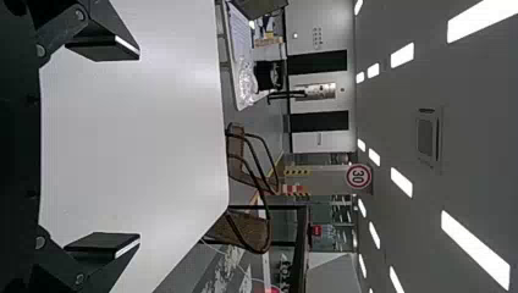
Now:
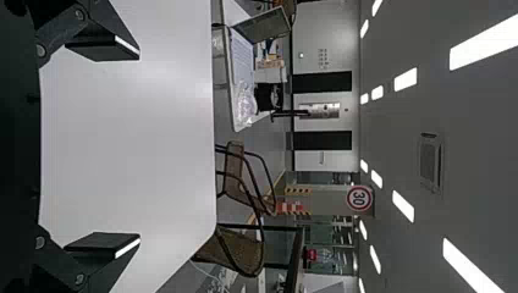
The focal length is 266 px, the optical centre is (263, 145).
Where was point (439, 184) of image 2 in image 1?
[437, 159]
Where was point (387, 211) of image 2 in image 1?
[386, 188]
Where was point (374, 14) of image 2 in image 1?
out of view
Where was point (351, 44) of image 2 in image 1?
[345, 22]
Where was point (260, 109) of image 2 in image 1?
[260, 88]
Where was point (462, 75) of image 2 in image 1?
[460, 47]
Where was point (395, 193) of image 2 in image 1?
[393, 170]
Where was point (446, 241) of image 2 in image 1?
[444, 213]
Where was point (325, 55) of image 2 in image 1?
[319, 34]
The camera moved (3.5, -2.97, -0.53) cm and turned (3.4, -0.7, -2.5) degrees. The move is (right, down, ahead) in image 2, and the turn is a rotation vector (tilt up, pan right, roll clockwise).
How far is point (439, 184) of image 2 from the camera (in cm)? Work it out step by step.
In image 1: (437, 159)
Lens distortion: small
Corrected for the turn = (437, 159) rotated by (-3.4, 0.7, 2.5) degrees = (442, 183)
Shift in x = 442 - 439 = 3 px, too small to triangulate
Depth by eye ~ 358.5 cm
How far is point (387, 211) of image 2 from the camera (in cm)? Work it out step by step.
In image 1: (386, 188)
Lens distortion: small
Corrected for the turn = (386, 188) rotated by (-3.4, 0.7, 2.5) degrees = (389, 210)
Shift in x = 389 - 387 = 2 px, too small to triangulate
Depth by eye ~ 621.7 cm
